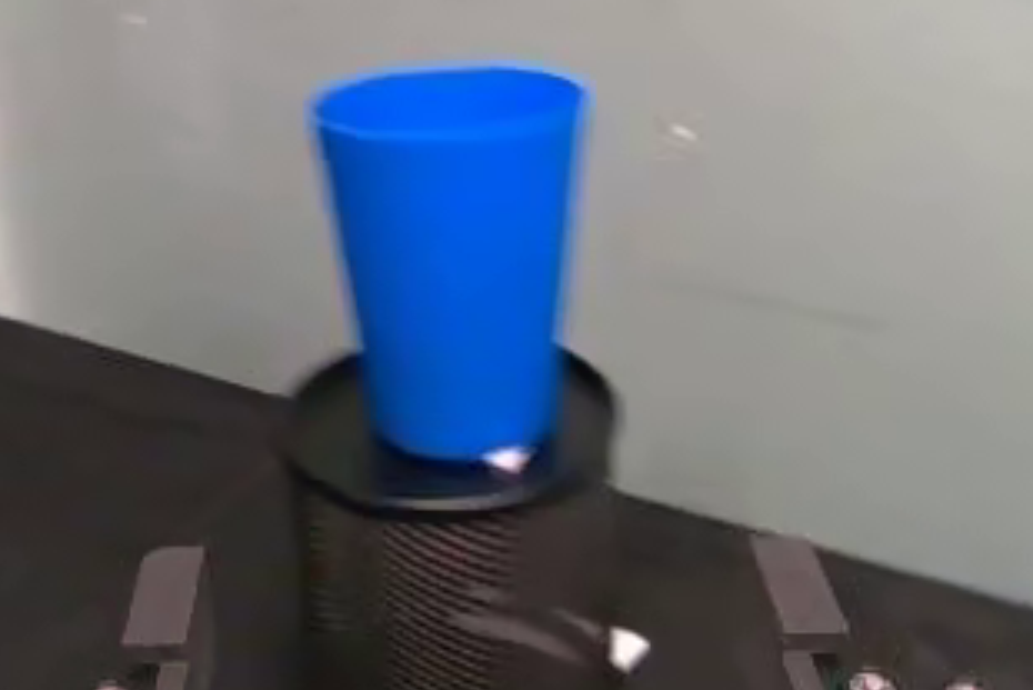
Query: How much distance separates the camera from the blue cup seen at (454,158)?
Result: 27.3 centimetres
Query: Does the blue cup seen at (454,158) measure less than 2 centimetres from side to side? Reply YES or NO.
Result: NO
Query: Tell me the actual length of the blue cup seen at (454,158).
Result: 9.6 centimetres
